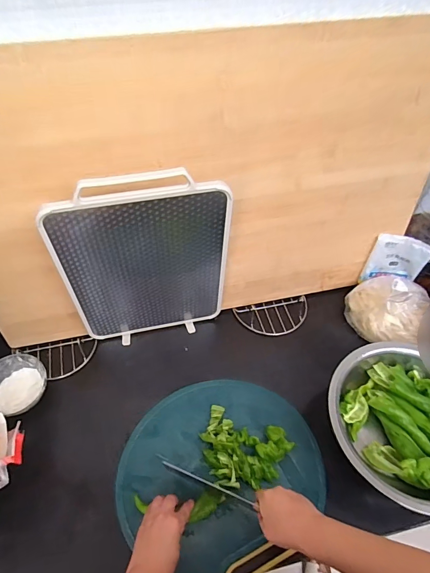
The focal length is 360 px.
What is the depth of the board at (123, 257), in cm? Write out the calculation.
Opposite edges: (36, 223), (231, 223)
Real size ~ 35.1 cm
Size in pixels = 231 - 36 = 195 px
Depth = focal length * real size / size in pixels = 360 * 35.1 / 195 = 64.8 cm
